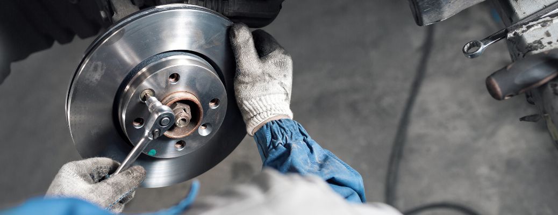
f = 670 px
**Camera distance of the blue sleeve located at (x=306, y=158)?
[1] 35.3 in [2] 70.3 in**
[1]

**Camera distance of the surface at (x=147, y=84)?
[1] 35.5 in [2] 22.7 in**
[1]

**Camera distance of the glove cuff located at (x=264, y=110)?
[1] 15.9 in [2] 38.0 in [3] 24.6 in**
[2]

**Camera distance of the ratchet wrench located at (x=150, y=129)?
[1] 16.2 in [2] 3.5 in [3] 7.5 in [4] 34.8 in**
[4]

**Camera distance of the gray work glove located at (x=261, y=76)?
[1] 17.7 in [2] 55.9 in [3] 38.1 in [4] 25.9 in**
[3]

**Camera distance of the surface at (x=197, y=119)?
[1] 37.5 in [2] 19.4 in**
[1]

